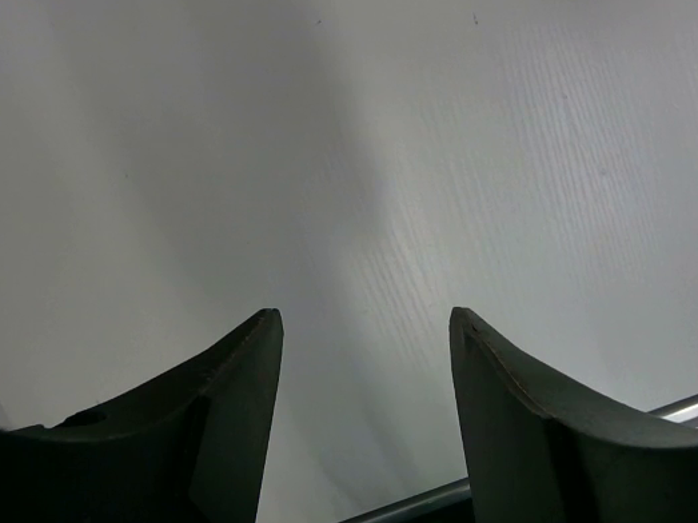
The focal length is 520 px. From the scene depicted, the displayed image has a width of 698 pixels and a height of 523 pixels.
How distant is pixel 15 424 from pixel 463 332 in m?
0.327

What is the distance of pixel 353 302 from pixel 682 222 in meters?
0.209

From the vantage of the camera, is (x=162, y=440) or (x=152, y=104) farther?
(x=152, y=104)

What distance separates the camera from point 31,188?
0.298 meters

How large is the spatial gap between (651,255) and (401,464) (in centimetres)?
20.9

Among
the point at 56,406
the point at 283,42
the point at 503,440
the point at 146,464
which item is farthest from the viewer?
the point at 56,406

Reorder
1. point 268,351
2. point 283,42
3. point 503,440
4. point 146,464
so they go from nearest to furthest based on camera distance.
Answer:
point 146,464
point 503,440
point 268,351
point 283,42

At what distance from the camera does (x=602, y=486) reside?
0.170 ft

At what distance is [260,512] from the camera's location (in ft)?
1.153

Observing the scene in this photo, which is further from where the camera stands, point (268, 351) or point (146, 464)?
point (268, 351)

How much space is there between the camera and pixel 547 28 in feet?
0.935

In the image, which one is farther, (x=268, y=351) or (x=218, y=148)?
(x=218, y=148)

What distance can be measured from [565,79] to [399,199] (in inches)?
4.57

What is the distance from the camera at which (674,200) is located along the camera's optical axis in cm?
31.0

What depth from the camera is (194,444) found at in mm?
78

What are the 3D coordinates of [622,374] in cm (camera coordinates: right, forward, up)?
(17.9, 33.5, -7.4)

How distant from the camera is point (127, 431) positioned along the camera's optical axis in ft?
0.211

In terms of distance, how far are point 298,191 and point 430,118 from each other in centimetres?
8.6

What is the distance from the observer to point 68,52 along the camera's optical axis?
0.925ft

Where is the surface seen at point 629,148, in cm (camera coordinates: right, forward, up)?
(16.6, 30.2, 6.7)

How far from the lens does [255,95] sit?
0.290 metres

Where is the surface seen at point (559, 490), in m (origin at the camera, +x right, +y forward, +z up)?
(0.026, 0.063, -0.028)

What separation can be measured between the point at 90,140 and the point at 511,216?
0.247 m
